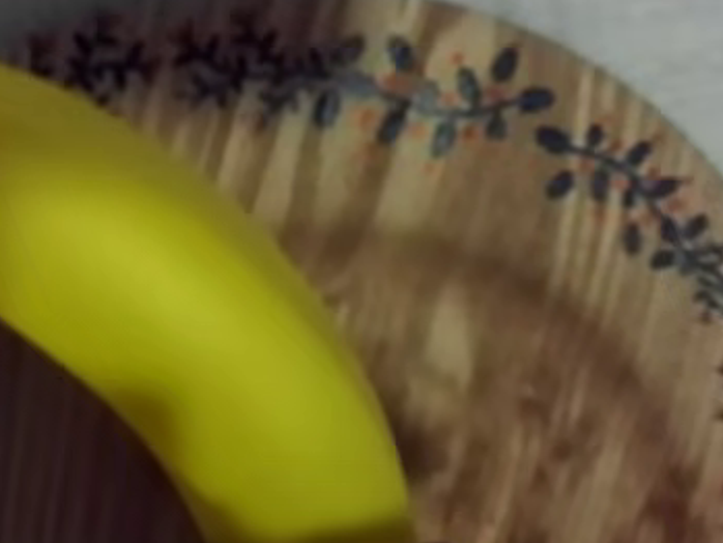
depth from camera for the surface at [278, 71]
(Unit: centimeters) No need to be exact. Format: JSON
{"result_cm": 17}
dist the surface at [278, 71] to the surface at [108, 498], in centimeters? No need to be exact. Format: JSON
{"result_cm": 10}
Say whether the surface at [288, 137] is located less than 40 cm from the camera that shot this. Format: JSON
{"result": true}
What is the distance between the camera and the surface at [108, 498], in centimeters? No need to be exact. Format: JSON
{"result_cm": 17}
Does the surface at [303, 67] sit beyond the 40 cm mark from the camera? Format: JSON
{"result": false}
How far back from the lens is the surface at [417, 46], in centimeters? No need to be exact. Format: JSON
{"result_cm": 17}
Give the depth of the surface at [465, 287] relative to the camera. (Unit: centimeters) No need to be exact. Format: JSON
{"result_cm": 19}
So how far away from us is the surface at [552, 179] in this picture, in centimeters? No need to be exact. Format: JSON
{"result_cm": 19}
